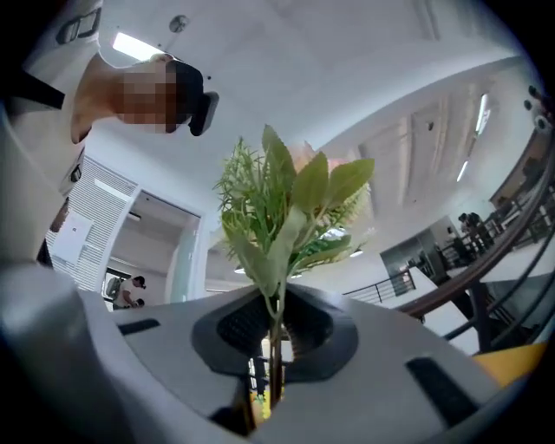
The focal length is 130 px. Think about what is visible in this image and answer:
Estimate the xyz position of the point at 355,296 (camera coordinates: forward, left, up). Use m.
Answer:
(4.266, -3.015, -2.941)

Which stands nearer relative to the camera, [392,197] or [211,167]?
[211,167]

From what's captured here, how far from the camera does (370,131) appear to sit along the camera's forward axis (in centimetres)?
79.2

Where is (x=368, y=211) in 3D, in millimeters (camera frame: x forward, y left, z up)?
(4388, -3422, 370)

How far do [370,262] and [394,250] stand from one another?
1.061 metres

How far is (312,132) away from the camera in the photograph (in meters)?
1.058

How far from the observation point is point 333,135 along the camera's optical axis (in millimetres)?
860

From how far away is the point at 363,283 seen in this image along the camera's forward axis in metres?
4.231

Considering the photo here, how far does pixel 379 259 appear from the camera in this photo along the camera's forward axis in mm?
4193

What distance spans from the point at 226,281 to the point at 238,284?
1.604 ft

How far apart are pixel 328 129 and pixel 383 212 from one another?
17.119 ft

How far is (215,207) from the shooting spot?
6.316 ft

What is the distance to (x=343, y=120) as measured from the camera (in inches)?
33.28

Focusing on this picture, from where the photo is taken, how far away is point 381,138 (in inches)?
83.19

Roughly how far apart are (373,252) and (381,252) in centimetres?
30.8

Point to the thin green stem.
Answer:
[273, 348]

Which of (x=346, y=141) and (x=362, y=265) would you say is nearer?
(x=346, y=141)

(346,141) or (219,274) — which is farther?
(219,274)
